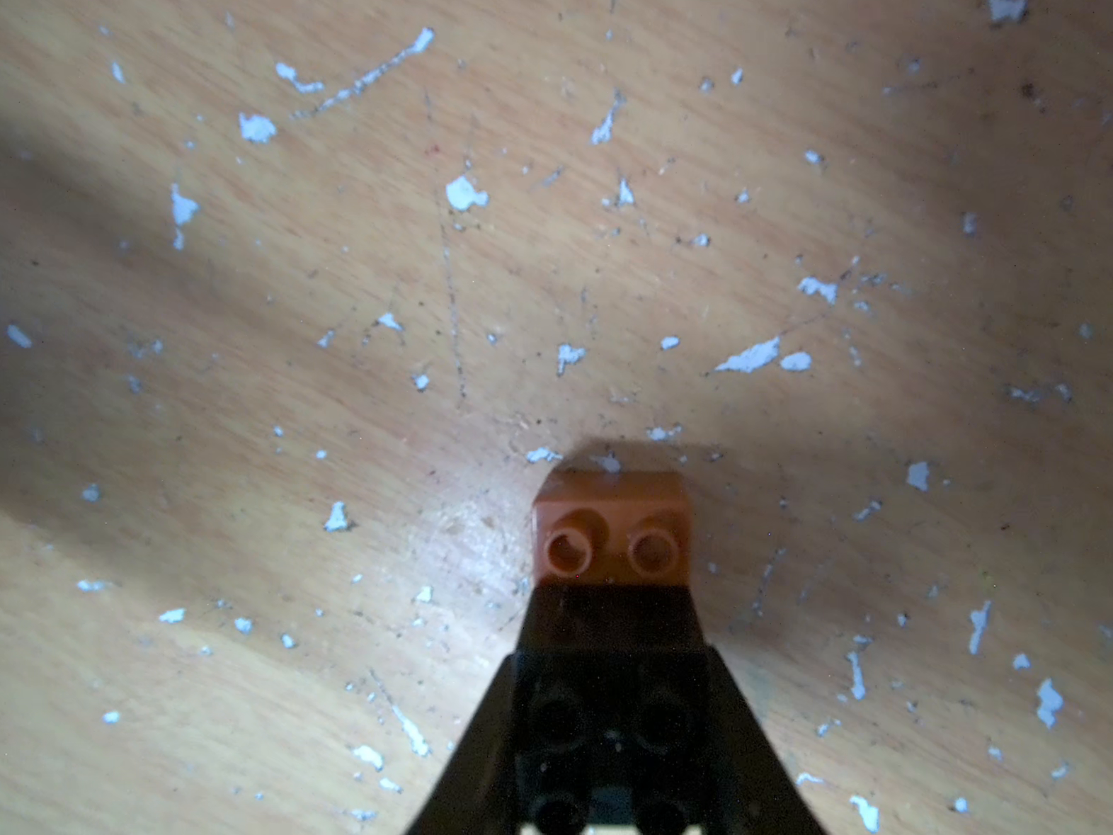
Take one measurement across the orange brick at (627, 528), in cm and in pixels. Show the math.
Real size ≈ 3.1 cm
Edge pixels: (533, 527), (692, 530)
Size in pixels = √((692 - 533)² + (530 - 527)²) = 159 px
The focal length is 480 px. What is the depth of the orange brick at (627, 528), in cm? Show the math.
Depth = focal length × real size / size in pixels = 480 × 3.1 / 159 = 9.4 cm
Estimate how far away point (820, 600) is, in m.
0.113
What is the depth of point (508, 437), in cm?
11.3
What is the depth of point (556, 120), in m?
0.104
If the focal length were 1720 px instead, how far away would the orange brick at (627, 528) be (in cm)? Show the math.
Depth = focal length × real size / size in pixels = 1720 × 3.1 / 159 = 33.5 cm
